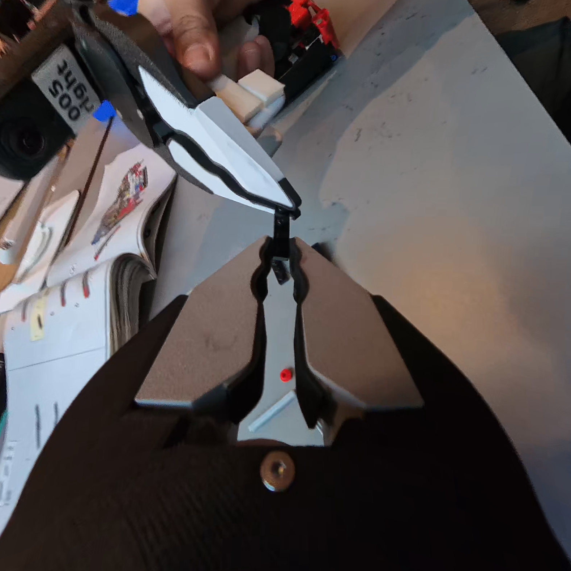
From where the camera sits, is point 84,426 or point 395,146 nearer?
point 84,426

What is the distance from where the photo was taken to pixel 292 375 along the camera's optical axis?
0.192 metres

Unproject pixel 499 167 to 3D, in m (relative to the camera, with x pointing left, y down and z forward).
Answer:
(-0.126, -0.070, 0.170)

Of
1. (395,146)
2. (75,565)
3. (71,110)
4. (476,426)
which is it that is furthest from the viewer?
(395,146)

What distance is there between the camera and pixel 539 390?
0.434ft

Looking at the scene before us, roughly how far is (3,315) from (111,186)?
0.975 ft

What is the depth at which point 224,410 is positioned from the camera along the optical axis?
70mm

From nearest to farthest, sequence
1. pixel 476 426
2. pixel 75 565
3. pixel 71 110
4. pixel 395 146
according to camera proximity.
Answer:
1. pixel 75 565
2. pixel 476 426
3. pixel 71 110
4. pixel 395 146

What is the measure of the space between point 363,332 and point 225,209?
0.241 meters

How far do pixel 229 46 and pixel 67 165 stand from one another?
2.157 feet

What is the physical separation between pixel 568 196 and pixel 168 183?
14.12 inches

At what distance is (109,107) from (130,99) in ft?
1.848

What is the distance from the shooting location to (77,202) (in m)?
0.516

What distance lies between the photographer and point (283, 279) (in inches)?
7.20

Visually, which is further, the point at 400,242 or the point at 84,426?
the point at 400,242

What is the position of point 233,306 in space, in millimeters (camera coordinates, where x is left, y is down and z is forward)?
(16, 6, 91)

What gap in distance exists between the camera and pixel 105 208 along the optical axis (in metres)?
0.430

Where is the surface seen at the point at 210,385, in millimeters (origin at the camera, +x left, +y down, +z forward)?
(17, 23, 69)

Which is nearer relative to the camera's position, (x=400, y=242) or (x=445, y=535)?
(x=445, y=535)

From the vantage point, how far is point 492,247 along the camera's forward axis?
0.522 feet

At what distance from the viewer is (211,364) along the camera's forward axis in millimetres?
74

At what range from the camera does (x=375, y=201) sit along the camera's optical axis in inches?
8.10

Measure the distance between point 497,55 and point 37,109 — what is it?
0.965ft
